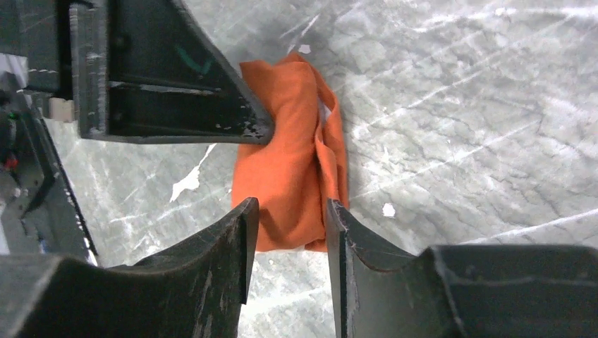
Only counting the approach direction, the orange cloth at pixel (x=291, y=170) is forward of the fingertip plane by 0.017 m.
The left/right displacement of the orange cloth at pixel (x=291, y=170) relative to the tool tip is 0.001 m left.
